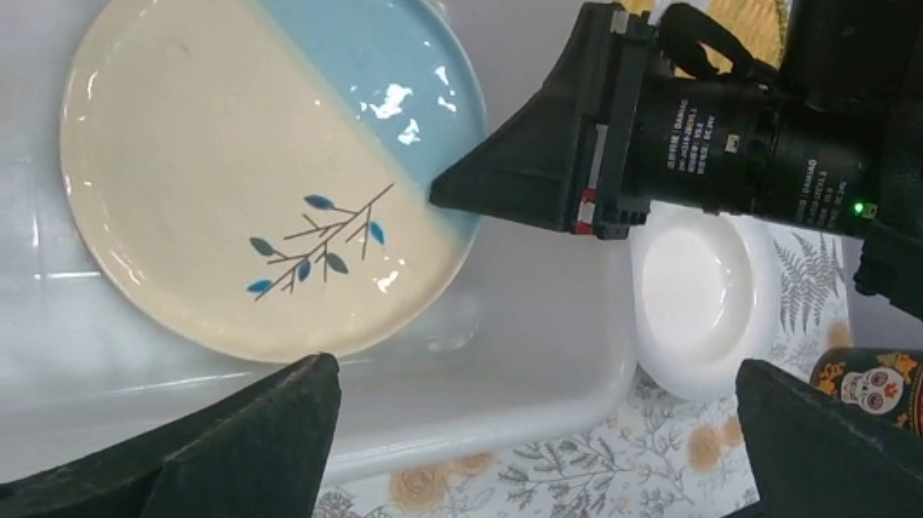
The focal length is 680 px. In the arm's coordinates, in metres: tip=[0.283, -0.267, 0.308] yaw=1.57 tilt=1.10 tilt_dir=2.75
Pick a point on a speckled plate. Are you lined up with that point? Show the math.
Speckled plate: pixel (272, 101)
Where the gripper would land if lowered vertically: (241, 360)
Gap right in the image ~ -0.004 m
Gap up in the image ~ 0.130 m
Image right, in the arm's axes = (cos(yaw), sin(yaw)) = (cos(1.57), sin(1.57)) = (0.001, 1.000)
Image up, in the arm's axes = (-sin(yaw), cos(yaw)) = (-1.000, 0.001)
Move = gap right * image right + gap up * image up = -0.004 * (0.001, 1.000) + 0.130 * (-1.000, 0.001) = (-0.130, -0.004) m
New position = tip + move = (0.283, -0.267) + (-0.130, -0.004) = (0.153, -0.271) m
Length of the move = sqrt((-0.130)**2 + (-0.004)**2) = 0.130 m
Lined up (within 0.02 m)? 0.130 >= 0.02, so no
